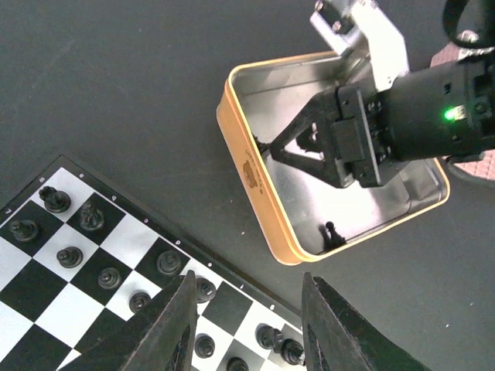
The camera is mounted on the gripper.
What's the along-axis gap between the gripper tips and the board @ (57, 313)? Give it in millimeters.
Approximately 77mm
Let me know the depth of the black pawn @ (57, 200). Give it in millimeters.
Approximately 222mm
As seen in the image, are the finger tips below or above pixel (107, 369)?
Above
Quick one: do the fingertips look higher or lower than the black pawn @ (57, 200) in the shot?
Lower
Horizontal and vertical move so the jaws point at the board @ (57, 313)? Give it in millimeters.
Left 136mm; down 99mm
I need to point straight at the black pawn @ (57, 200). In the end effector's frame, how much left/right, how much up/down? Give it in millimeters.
Left 144mm; down 34mm
